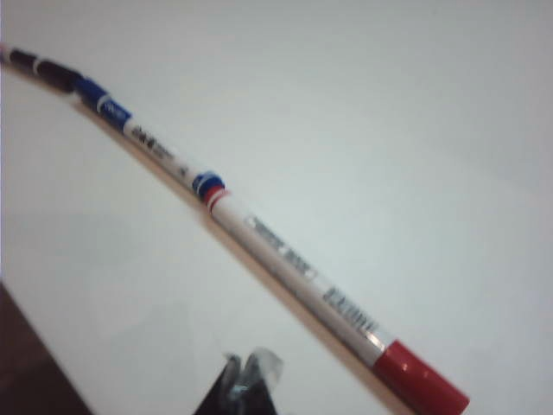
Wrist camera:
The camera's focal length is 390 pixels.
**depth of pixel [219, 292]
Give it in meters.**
0.177 m

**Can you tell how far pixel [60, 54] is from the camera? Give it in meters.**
0.317 m

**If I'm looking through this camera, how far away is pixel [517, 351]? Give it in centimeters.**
16.0 cm

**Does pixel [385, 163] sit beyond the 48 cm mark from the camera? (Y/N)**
N

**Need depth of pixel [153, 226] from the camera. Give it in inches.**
7.9 in

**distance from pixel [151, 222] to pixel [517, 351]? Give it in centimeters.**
17.6 cm

